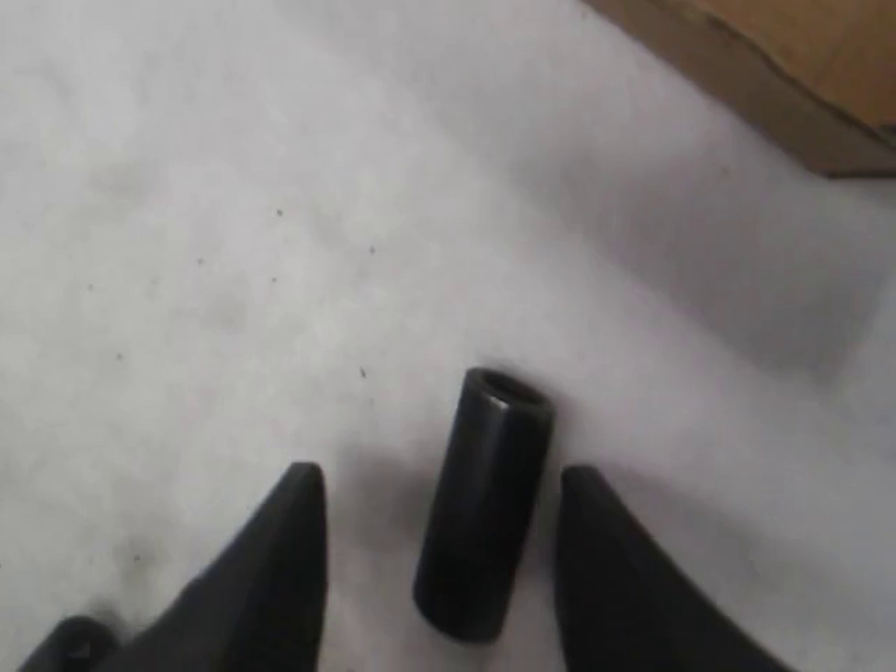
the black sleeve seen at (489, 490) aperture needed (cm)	1.6
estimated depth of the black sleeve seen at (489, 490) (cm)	11.1
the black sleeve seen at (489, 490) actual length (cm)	4.4
